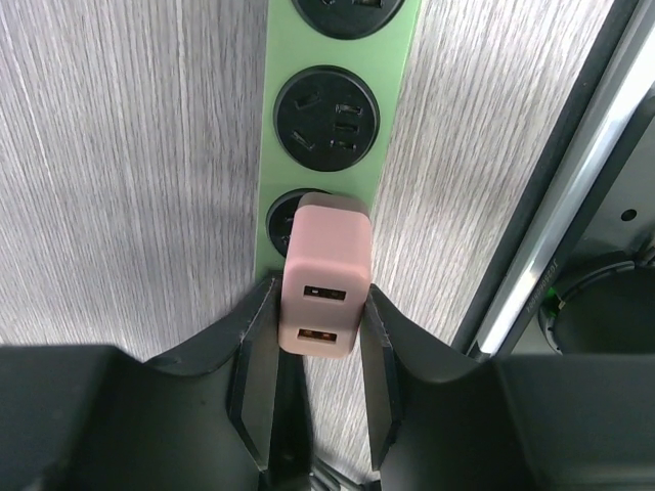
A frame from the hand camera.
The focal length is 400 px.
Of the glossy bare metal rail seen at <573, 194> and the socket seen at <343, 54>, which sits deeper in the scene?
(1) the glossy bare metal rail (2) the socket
1
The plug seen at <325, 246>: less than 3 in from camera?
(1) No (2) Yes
1
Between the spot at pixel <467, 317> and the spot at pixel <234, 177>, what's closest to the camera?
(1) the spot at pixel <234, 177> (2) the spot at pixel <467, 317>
1
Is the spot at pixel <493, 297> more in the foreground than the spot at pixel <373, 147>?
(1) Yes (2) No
2
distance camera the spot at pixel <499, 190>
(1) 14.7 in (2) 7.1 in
2
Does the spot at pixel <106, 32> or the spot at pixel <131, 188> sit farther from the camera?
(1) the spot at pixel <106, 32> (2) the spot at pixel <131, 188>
2
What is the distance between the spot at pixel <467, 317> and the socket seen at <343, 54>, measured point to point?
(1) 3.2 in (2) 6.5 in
2
